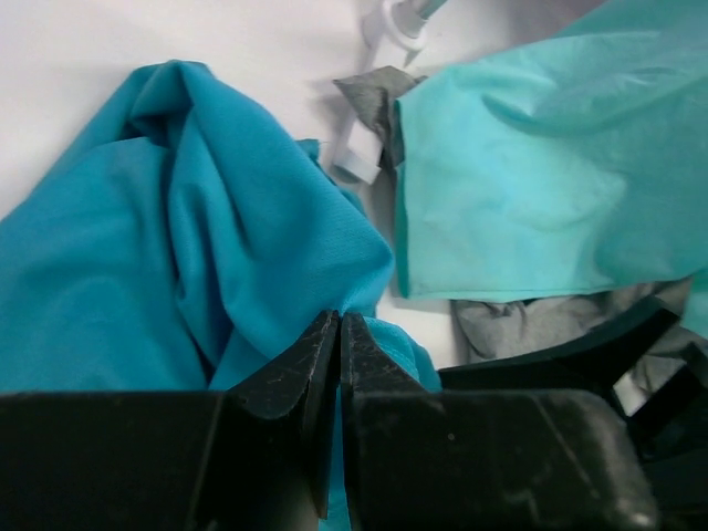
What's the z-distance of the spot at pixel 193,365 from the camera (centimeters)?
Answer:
19.7 cm
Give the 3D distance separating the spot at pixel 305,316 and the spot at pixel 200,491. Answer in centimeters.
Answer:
13.4 cm
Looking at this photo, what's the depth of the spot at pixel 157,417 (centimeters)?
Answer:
3.2 cm
